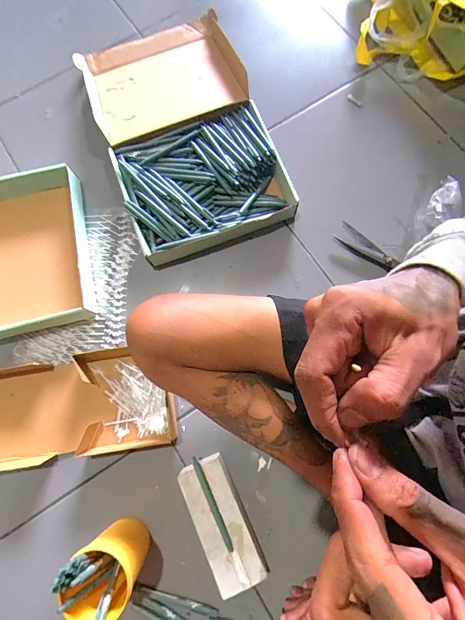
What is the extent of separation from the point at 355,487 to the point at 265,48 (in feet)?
2.734

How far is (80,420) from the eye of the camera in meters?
0.556

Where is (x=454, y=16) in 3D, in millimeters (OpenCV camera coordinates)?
(408, -538, 582)

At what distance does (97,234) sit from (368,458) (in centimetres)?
62.1

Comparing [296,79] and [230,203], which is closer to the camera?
[230,203]

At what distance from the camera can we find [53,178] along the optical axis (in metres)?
0.620

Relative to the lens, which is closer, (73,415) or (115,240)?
(73,415)

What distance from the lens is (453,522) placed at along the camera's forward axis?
14.4cm

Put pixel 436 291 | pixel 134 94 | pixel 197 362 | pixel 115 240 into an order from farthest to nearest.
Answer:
pixel 134 94 → pixel 115 240 → pixel 197 362 → pixel 436 291

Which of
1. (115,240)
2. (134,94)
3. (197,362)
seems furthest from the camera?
(134,94)

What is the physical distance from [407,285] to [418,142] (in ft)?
2.421

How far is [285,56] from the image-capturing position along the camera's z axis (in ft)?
2.265

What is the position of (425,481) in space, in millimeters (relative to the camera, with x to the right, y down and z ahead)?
(224, 200, 369)

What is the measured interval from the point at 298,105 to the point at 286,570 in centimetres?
107.7

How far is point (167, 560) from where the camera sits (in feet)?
1.688

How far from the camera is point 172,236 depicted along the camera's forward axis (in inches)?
23.62

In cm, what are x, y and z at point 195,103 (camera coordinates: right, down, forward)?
(-8.4, -47.5, 73.2)

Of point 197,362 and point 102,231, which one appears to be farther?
point 102,231

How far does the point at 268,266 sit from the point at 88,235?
0.361 m

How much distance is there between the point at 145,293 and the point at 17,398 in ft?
0.936

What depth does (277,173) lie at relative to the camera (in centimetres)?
61.3

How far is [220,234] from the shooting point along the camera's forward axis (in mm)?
585

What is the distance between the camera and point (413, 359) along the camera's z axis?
0.165m
